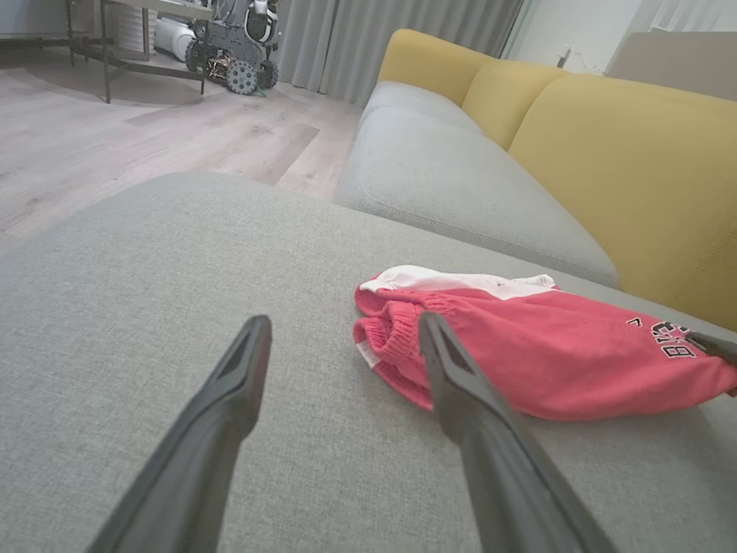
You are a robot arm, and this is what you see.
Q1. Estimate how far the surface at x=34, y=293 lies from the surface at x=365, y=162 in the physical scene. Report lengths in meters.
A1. 0.69 m or so.

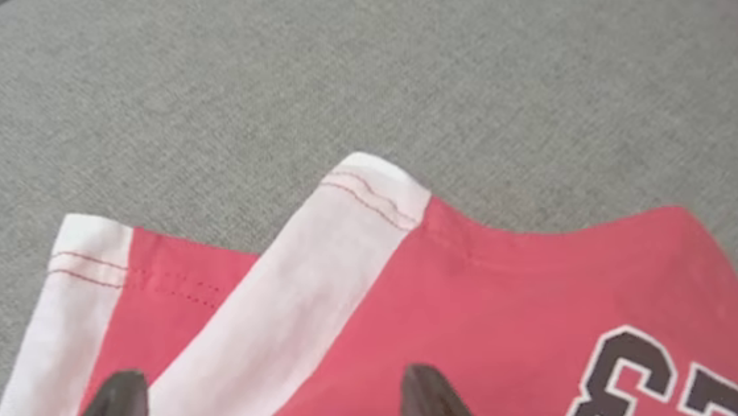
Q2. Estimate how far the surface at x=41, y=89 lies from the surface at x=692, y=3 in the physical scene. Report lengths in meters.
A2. 0.24 m or so.

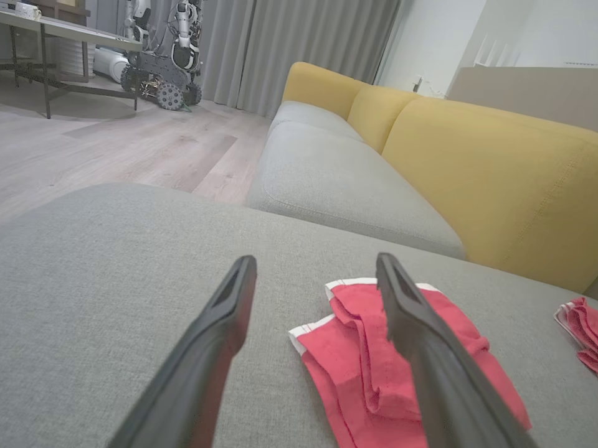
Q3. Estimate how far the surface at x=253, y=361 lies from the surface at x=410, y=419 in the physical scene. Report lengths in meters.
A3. 0.12 m or so.

